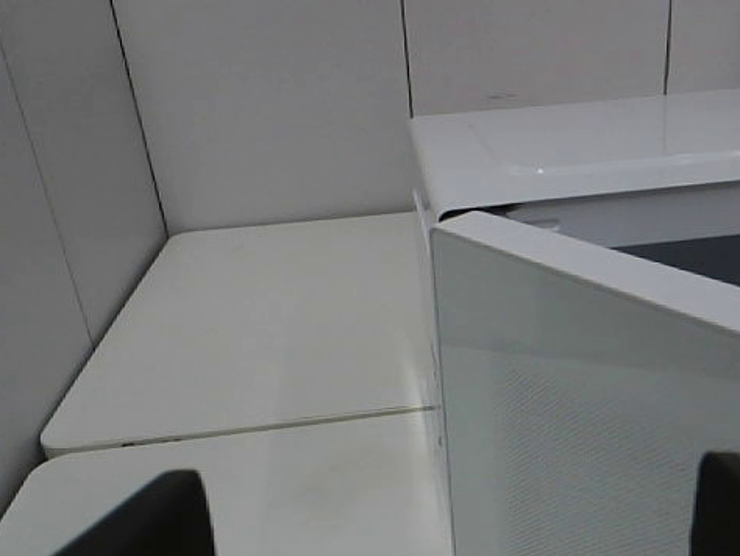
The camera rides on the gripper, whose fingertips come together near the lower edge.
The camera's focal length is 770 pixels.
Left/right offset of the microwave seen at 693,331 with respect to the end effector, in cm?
8.9 right
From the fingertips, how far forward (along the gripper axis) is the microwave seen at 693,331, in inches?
6.3
